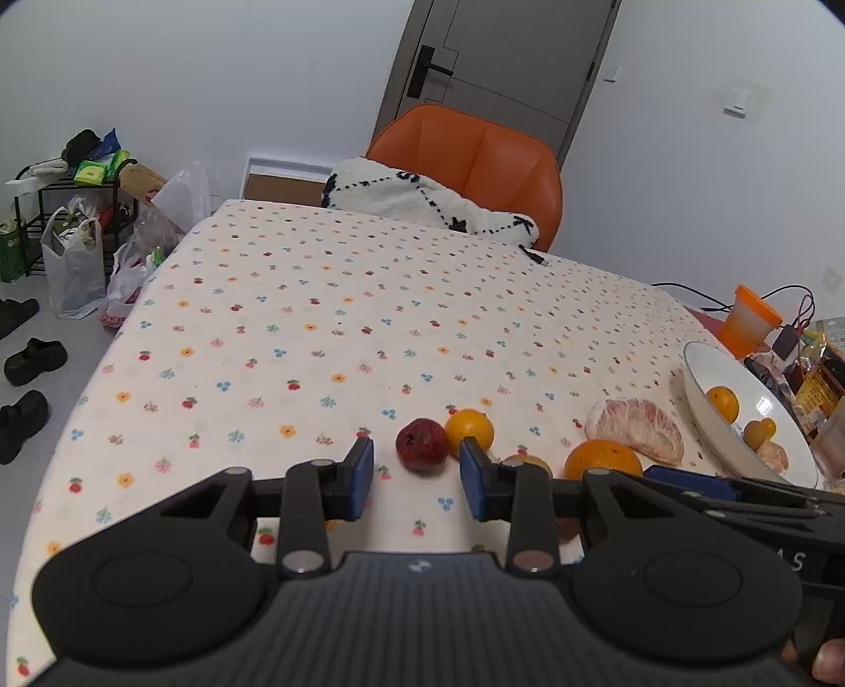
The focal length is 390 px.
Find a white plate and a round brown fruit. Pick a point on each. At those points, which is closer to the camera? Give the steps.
White plate: pixel (708, 368), depth: about 34.1 cm
Round brown fruit: pixel (423, 442), depth: about 17.2 cm
Depths: 17.2 < 34.1
Answer: round brown fruit
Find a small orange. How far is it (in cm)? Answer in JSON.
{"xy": [723, 399], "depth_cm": 27.2}
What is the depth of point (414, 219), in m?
0.784
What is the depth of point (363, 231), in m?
0.402
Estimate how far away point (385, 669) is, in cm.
3.7
